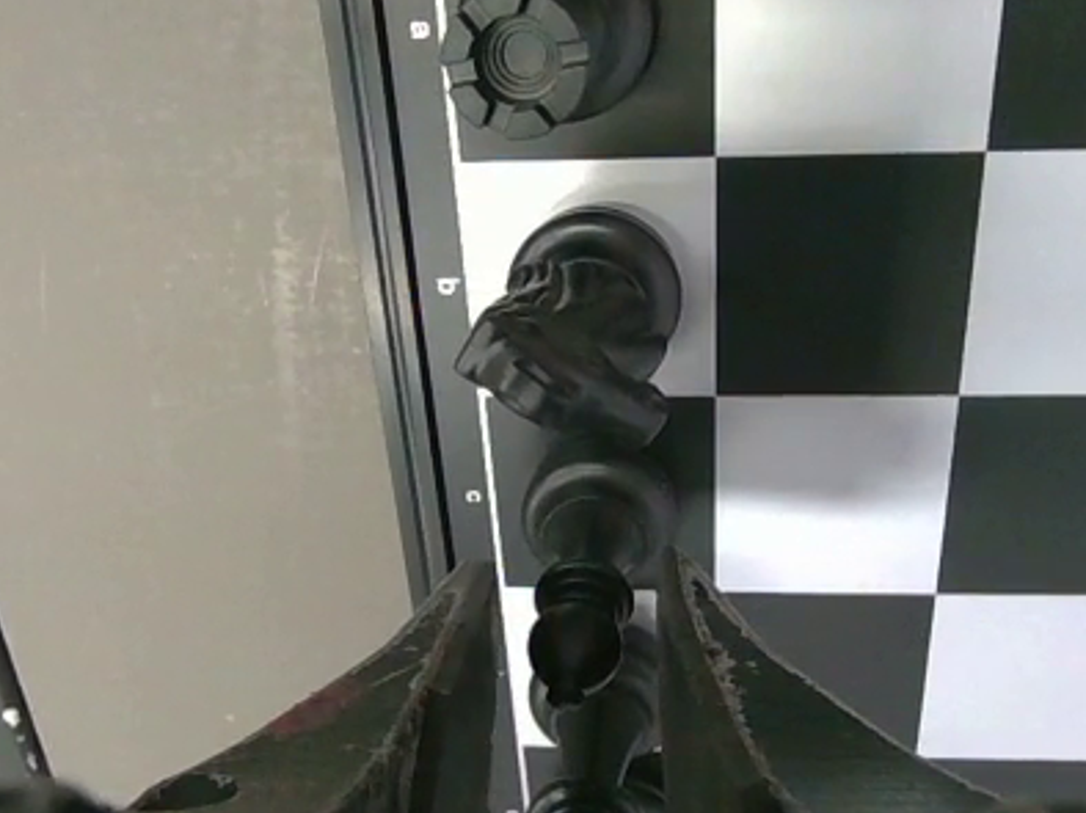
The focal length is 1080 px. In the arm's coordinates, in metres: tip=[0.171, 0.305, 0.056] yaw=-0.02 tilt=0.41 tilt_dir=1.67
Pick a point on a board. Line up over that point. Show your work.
Board: at (1051, 136)
Where the gripper would land: (579, 580)
Gap right in the image ≈ 0.060 m
Gap up in the image ≈ 0.058 m
Image right, in the arm's axes = (cos(yaw), sin(yaw)) = (cos(-0.02), sin(-0.02)) = (1.000, -0.020)
Image up, in the arm's axes = (-sin(yaw), cos(yaw)) = (0.020, 1.000)
Move = gap right × image right + gap up × image up = 0.060 × (1.000, -0.020) + 0.058 × (0.020, 1.000) = (0.061, 0.057) m
New position = tip + move = (0.171, 0.305) + (0.061, 0.057) = (0.232, 0.362) m
Length of the move = √(0.061² + 0.057²) = 0.083 m
Lined up before the move (within 0.02 m)? 0.083 ≥ 0.02, so no
